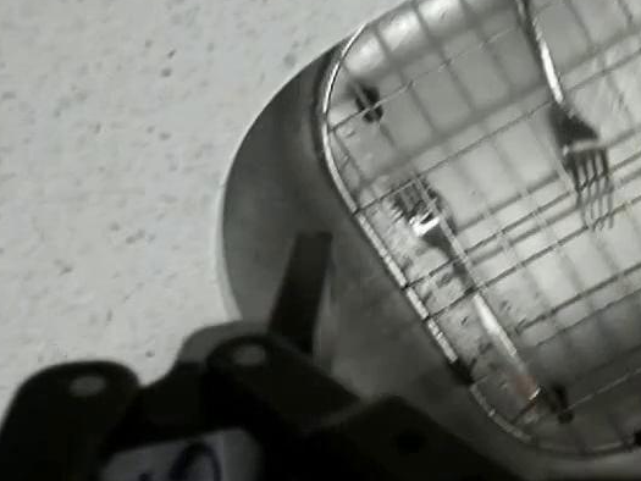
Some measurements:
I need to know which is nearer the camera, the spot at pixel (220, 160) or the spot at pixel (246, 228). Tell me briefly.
the spot at pixel (220, 160)

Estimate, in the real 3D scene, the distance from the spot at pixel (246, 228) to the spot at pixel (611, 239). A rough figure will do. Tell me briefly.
Roughly 30 centimeters.

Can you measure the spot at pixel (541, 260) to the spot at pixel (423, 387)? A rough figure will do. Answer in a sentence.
I get 12 centimeters.

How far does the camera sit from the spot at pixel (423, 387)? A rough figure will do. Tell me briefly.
Depth: 58 centimeters.

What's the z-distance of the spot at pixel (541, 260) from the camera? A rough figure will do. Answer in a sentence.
It's 59 centimeters away.

